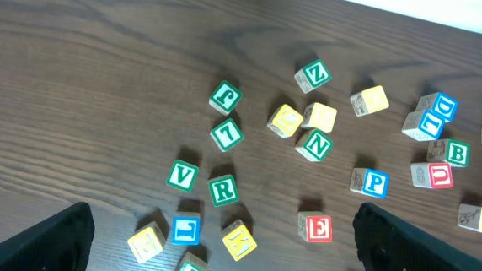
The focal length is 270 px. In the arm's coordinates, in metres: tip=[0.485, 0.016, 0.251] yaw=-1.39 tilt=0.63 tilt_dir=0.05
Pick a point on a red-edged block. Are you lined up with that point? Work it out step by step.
Red-edged block: pixel (439, 169)
Spot straight below the gripper: (200, 182)
Error right in the picture ≈ 0.299 m
Error up in the picture ≈ 0.018 m
Picture right, in the arm's axes = (cos(yaw), sin(yaw)) = (cos(-1.39), sin(-1.39)) = (0.180, -0.984)
Picture up, in the arm's axes = (-sin(yaw), cos(yaw)) = (0.984, 0.180)
Move = error right · picture right + error up · picture up = 0.299 · (0.180, -0.984) + 0.018 · (0.984, 0.180) = (0.072, -0.291) m
Target = tip + move = (0.485, 0.016) + (0.072, -0.291) = (0.557, -0.275) m
Length of the move = √(0.072² + (-0.291)²) = 0.300 m
Lined up (within 0.02 m)? 0.300 ≥ 0.02, so no
